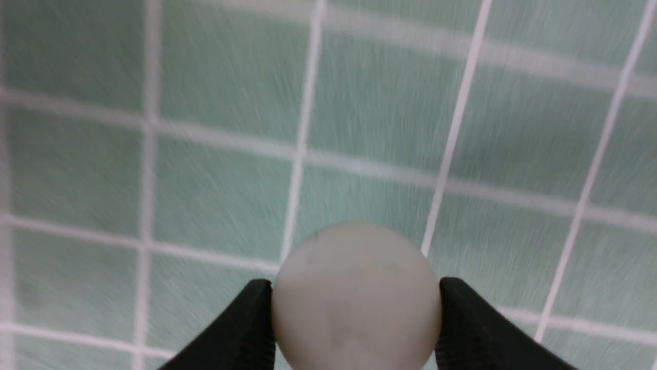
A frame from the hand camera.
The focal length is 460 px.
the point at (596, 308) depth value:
6.4 in
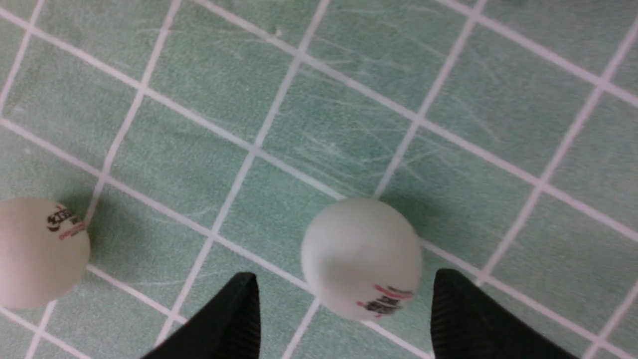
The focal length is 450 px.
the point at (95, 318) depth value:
7.5 in
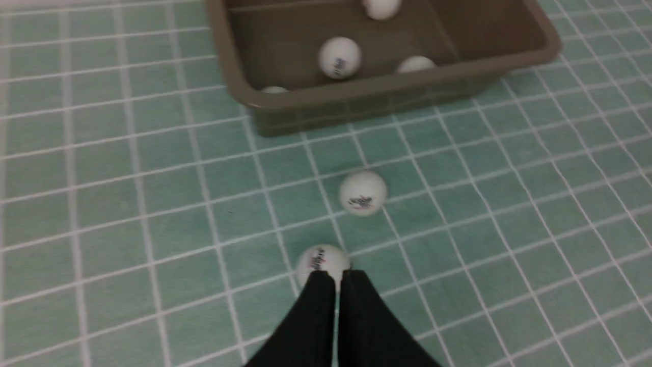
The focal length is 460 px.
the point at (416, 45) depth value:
17.1 in
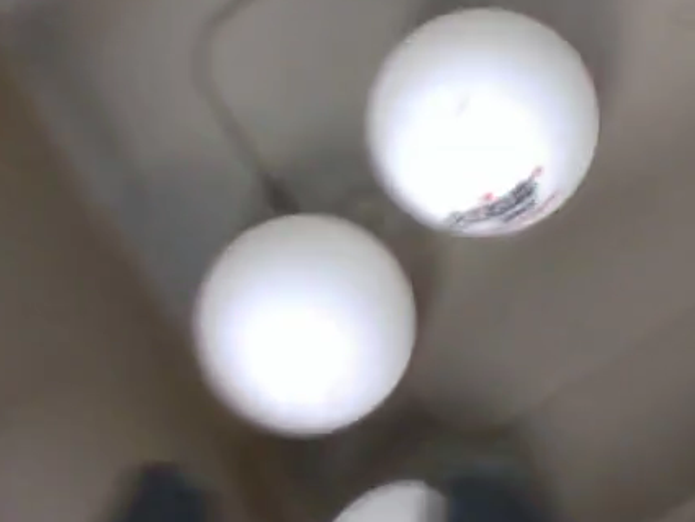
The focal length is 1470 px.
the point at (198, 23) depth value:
10.9 in
